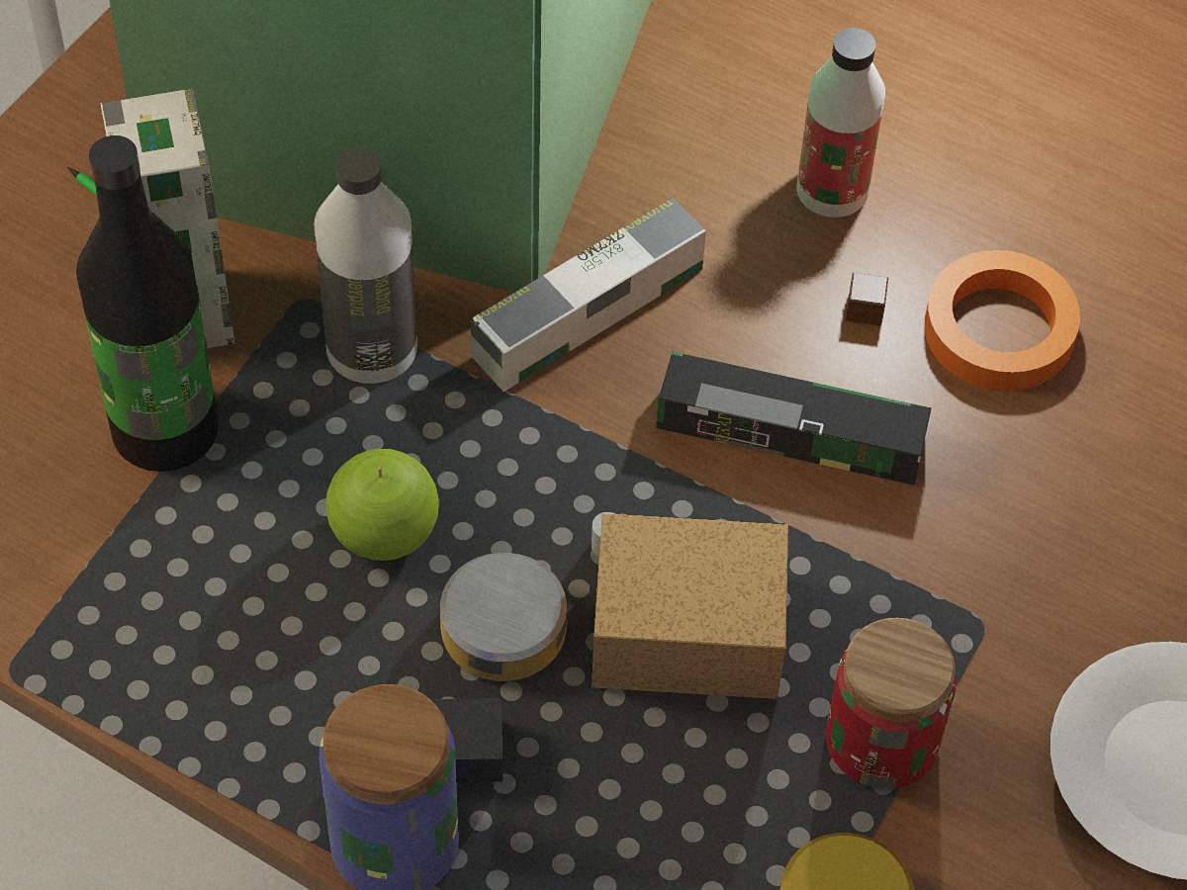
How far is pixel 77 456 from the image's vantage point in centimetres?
192.3

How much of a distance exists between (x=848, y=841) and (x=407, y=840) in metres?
0.284

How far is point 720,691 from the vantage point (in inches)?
71.71

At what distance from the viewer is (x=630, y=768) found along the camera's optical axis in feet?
5.887

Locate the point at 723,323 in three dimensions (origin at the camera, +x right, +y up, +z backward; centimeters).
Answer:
(9.6, 8.9, -200.1)

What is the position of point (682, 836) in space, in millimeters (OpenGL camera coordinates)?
(58, -254, -1768)

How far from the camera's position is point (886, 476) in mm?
1924

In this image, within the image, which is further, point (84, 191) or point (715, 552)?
point (84, 191)

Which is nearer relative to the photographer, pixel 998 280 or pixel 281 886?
pixel 998 280

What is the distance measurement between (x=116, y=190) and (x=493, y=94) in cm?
28.0

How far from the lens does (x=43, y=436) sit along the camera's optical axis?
193.1cm

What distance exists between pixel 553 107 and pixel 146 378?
33.8 cm

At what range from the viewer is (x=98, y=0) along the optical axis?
322.6cm

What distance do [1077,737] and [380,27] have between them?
2.170 ft

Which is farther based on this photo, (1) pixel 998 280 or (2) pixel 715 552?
(1) pixel 998 280

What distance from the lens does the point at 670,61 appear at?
84.38 inches

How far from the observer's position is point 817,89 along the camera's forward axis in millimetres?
1970
